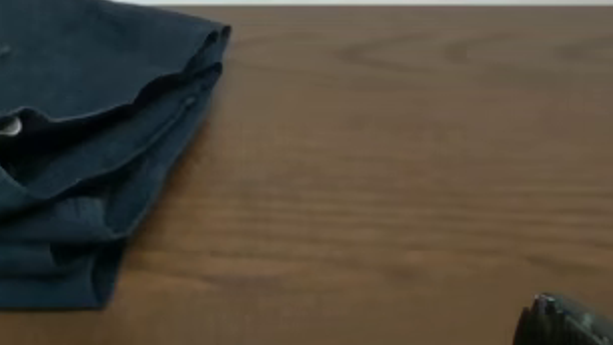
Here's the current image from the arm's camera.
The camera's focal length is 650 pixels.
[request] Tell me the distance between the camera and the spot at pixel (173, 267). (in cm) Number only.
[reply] 33.3
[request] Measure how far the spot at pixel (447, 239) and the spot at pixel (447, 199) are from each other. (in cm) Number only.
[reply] 3.5
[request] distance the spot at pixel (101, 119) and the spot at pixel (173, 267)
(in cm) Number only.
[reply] 8.4
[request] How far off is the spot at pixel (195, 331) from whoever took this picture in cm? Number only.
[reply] 30.4
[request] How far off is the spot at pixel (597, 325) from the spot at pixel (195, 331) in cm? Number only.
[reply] 24.0
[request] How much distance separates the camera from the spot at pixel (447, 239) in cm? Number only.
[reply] 37.8
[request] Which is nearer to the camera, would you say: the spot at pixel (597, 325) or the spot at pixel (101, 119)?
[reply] spot at pixel (597, 325)
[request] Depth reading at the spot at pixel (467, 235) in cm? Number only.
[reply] 38.3
